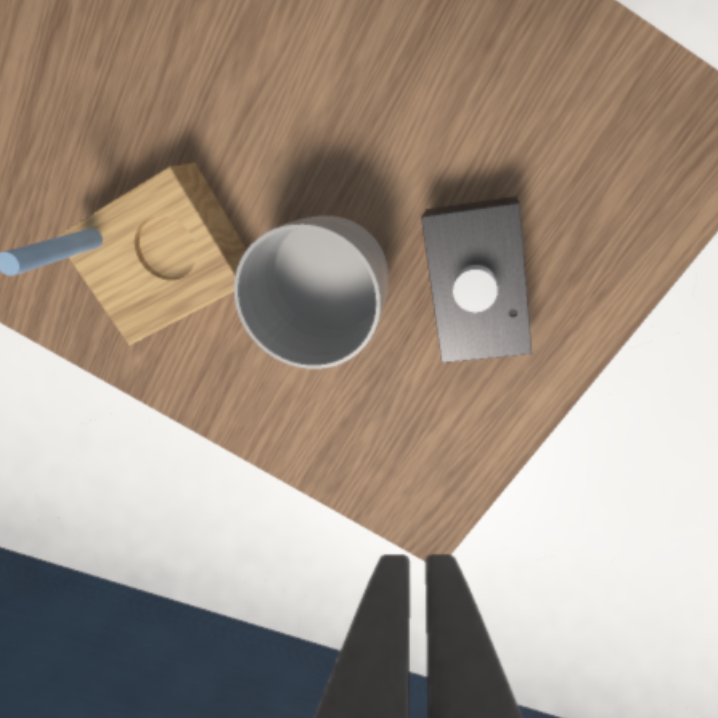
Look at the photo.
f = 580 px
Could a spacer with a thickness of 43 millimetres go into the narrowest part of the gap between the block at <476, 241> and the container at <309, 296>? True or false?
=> False
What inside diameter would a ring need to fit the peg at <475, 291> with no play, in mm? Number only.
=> 22
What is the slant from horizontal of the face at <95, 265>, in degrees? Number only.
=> 0
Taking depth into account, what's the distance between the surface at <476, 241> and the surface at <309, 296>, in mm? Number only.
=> 104
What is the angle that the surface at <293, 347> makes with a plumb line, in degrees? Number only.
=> 2
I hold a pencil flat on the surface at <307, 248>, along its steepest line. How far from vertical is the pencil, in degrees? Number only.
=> 90
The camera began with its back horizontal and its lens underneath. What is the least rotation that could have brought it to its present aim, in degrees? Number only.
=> 25
